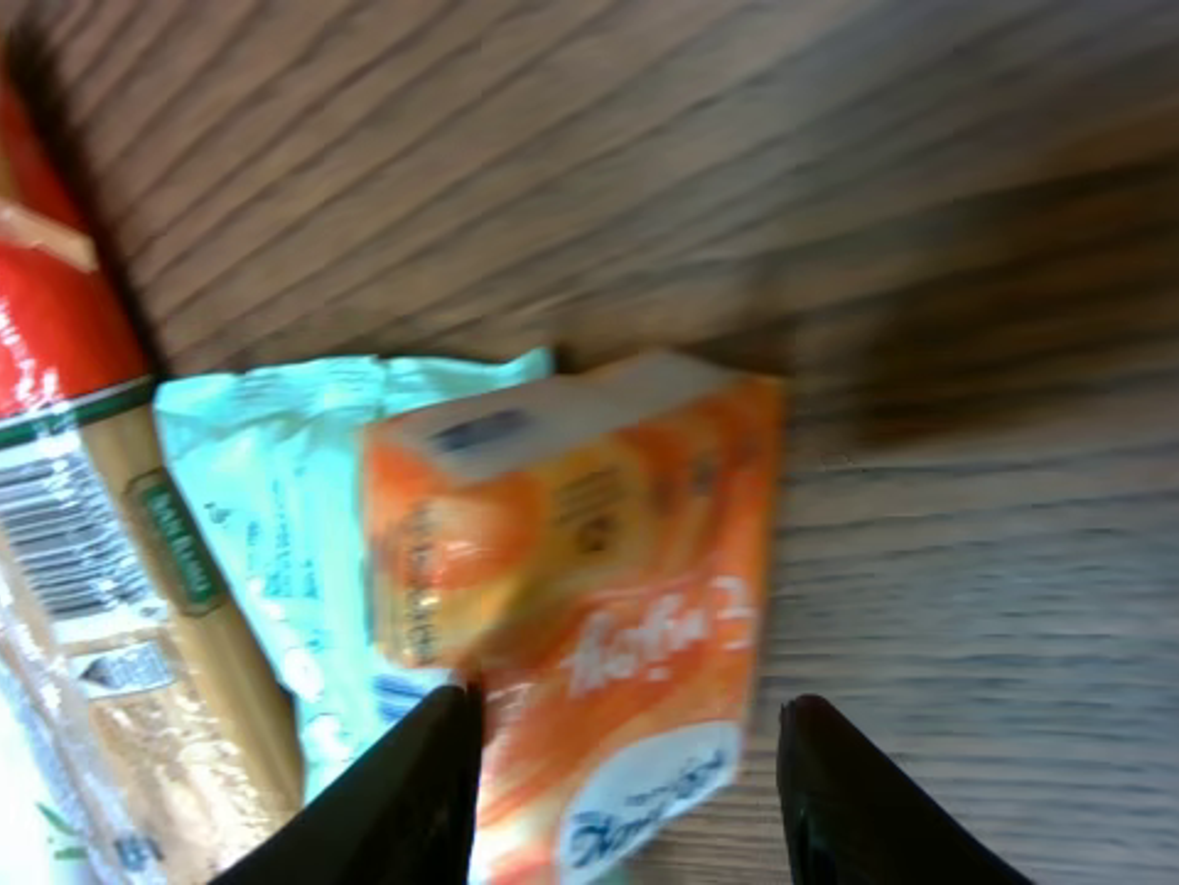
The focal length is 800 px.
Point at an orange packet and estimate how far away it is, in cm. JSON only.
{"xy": [571, 492], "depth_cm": 8.8}
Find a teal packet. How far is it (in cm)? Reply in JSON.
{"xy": [259, 428], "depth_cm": 13.8}
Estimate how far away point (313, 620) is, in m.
0.138
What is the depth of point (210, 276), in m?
0.160
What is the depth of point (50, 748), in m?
0.185
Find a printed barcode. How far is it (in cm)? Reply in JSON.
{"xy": [45, 495], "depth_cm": 16.1}
